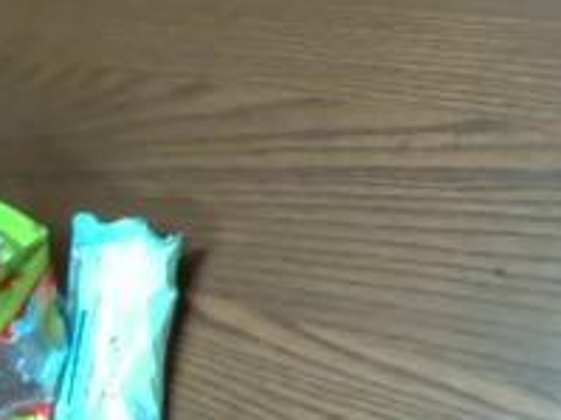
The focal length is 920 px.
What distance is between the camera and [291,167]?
49.9 centimetres

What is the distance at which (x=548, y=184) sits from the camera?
1.385 feet

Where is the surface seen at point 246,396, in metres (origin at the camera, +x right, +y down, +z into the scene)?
(-0.016, 0.094, 0.473)

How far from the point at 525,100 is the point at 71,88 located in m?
0.305

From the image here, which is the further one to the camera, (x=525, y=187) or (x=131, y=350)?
(x=131, y=350)

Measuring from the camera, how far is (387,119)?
47.6cm

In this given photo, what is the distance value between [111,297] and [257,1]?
0.637 ft

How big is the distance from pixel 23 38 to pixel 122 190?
162 mm

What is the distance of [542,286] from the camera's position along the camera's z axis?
0.411m

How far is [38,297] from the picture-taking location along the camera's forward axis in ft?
1.602

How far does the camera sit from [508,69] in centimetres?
44.9

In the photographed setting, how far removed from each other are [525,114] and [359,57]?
0.103 metres

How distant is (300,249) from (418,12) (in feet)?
0.466

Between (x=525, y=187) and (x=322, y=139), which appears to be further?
(x=322, y=139)

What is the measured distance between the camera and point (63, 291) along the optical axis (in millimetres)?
553

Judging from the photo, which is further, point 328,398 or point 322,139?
point 322,139

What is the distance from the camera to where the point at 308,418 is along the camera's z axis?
45.2 cm

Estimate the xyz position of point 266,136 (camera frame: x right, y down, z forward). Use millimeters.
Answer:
(-7, -42, 513)

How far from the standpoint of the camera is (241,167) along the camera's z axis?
1.694ft

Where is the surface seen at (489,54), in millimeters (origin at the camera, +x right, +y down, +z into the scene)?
(107, -79, 457)

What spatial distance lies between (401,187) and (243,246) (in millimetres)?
95
